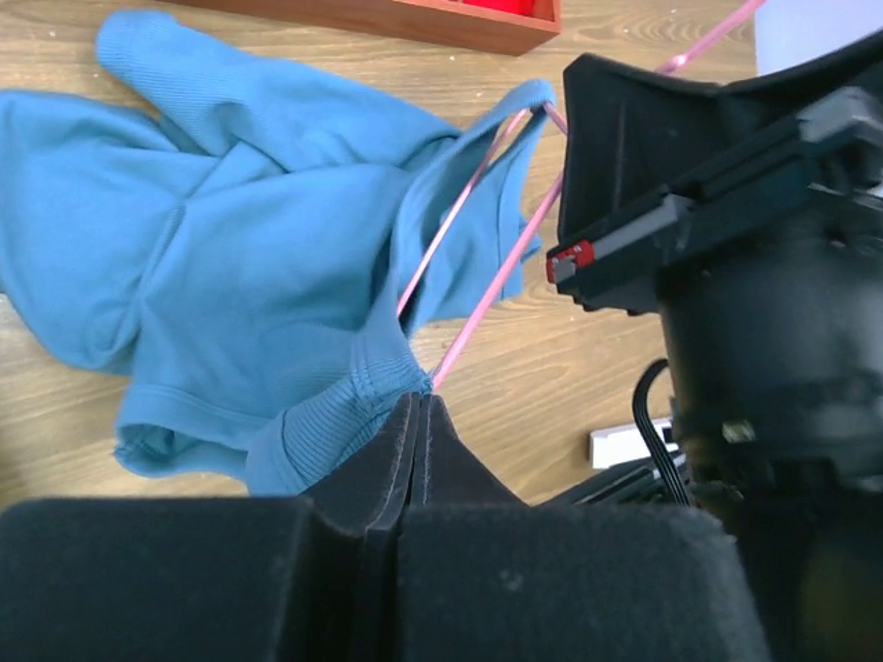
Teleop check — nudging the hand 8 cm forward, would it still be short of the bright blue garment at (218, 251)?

yes

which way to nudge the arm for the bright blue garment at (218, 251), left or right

left

